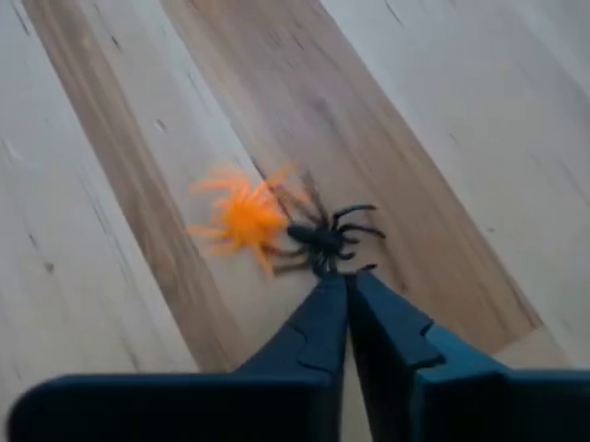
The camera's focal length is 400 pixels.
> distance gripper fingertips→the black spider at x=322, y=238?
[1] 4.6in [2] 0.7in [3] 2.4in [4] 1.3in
[2]
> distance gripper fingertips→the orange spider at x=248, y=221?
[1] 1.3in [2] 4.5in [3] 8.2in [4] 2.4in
[1]
